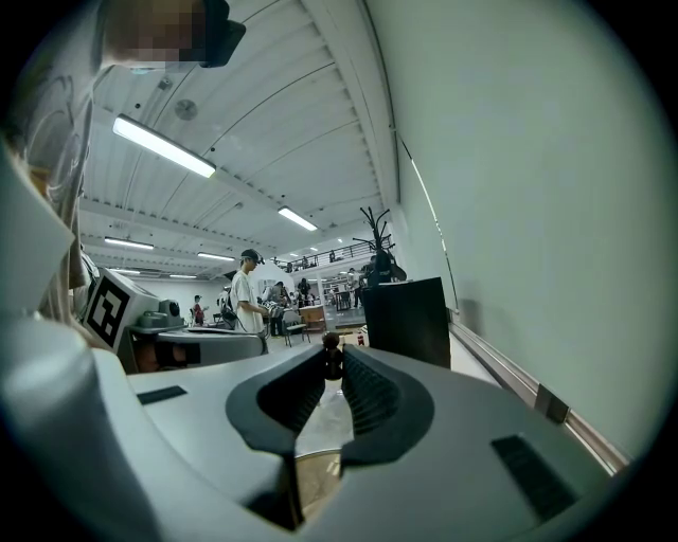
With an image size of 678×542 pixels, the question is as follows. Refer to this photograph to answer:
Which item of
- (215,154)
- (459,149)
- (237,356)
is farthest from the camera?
(215,154)

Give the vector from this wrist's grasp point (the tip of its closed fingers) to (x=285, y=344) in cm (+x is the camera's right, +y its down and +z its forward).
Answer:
(-116.8, 156.3, 307.1)

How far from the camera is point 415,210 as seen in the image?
164.2cm

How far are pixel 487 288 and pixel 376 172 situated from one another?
208.4 centimetres

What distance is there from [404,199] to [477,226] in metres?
1.855

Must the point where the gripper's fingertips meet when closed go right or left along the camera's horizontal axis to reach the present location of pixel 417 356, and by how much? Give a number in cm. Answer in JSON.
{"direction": "right", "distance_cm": 38.3}

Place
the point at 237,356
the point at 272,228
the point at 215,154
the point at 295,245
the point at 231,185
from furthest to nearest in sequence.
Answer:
the point at 295,245, the point at 272,228, the point at 231,185, the point at 215,154, the point at 237,356

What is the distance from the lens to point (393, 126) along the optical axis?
45.97 inches

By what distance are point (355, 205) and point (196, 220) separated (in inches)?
121.72

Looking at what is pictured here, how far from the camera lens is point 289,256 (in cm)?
409.2

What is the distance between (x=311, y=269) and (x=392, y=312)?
345.3cm

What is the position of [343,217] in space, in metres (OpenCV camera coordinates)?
(0.085, -1.176, 3.491)

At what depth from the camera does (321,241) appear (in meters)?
3.834

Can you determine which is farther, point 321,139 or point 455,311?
point 321,139

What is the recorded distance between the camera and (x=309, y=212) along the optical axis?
3057 mm

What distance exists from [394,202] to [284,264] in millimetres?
3031

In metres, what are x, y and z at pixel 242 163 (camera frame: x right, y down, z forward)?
(-1.183, -1.288, 1.549)

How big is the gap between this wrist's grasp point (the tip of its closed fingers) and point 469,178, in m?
0.789

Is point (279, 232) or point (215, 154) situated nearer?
point (215, 154)

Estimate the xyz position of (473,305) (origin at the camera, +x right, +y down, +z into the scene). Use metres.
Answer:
(0.739, 0.198, 0.729)

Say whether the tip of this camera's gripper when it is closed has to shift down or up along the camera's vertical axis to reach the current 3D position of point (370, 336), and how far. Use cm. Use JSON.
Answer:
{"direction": "down", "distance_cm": 27.1}

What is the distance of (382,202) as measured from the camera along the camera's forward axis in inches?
113.85

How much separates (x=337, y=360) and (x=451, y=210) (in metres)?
0.996

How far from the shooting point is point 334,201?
2.829m

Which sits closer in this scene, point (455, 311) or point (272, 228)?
point (455, 311)

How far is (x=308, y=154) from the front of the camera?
168.2cm

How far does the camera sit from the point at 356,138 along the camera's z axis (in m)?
1.562
